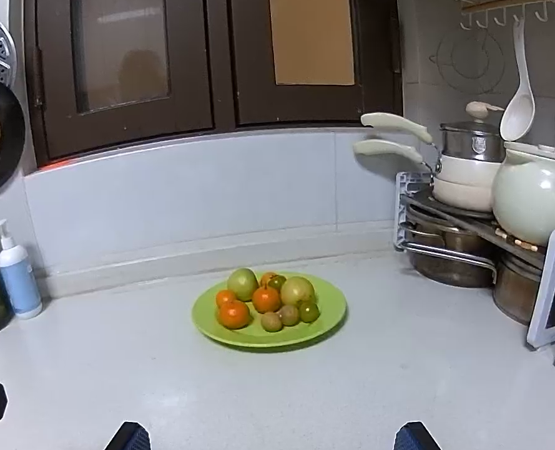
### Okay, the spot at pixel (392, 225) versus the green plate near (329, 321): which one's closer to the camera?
The green plate near (329, 321).

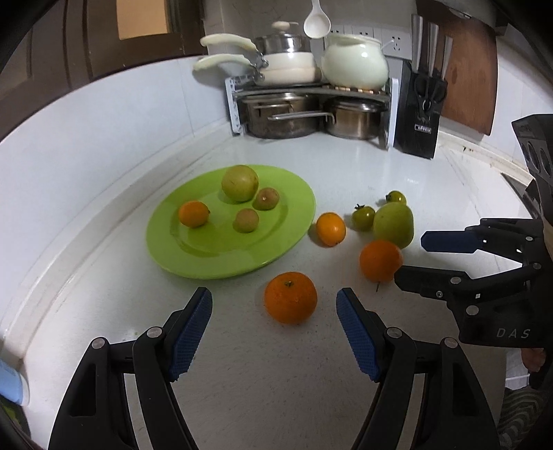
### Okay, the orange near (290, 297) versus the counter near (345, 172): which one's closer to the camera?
The orange.

